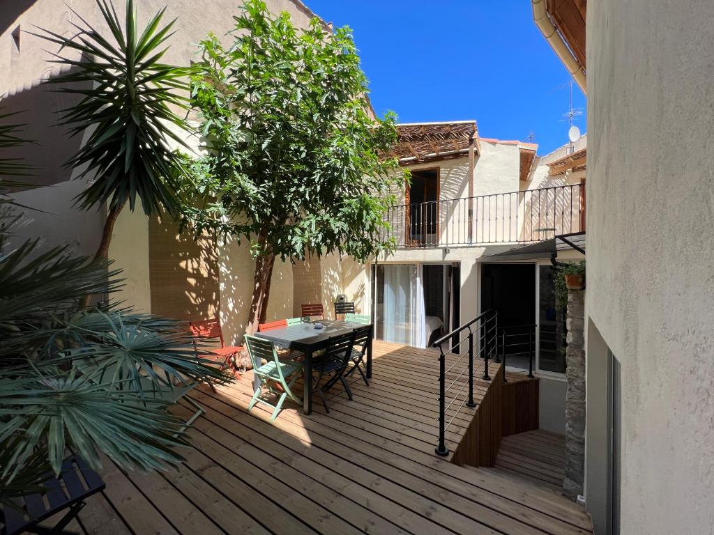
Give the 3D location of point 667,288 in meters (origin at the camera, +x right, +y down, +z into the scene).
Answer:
(0.80, 0.05, 0.83)

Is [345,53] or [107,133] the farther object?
[345,53]

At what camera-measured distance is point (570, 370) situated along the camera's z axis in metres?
3.38

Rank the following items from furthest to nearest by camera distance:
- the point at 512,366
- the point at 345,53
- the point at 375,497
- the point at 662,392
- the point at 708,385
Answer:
the point at 512,366
the point at 345,53
the point at 375,497
the point at 662,392
the point at 708,385

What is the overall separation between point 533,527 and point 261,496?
6.70 feet

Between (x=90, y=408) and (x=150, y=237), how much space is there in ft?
14.9

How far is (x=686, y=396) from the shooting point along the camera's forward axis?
0.72 m

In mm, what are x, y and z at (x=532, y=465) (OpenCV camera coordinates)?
(2485, 2811, 4574)

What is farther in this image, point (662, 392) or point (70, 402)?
point (70, 402)

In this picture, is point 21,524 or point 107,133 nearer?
point 21,524

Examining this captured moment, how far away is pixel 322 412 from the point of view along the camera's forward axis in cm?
414

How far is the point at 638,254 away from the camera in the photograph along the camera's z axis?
3.62ft

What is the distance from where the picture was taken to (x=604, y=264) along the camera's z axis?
1.84 m

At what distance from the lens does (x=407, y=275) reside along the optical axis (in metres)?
8.25

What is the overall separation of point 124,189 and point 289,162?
220 cm

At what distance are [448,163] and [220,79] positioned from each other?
5895mm

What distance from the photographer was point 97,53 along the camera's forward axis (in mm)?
3082

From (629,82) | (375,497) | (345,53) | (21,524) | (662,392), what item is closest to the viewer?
(662,392)

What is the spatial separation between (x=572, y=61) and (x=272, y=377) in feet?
18.3

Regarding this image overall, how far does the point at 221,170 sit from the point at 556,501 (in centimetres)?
527

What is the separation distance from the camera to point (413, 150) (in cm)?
825

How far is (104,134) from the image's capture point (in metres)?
3.35

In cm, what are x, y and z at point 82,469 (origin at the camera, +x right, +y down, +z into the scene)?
(-180, 133, 212)
